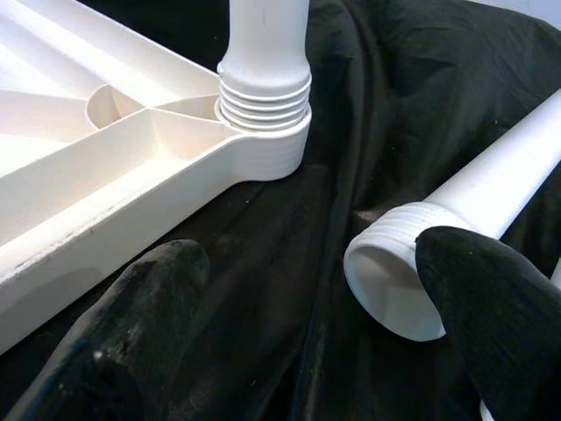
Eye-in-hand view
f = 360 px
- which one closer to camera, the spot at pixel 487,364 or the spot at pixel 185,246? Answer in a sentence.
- Looking at the spot at pixel 487,364 and the spot at pixel 185,246, what sits nearer the lens is the spot at pixel 487,364.
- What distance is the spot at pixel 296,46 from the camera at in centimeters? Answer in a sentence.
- The estimated depth of the spot at pixel 296,46 from the camera is 16.7 centimeters.
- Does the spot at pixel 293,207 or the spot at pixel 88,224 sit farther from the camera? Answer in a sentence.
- Looking at the spot at pixel 293,207 and the spot at pixel 88,224, the one further back is the spot at pixel 293,207.
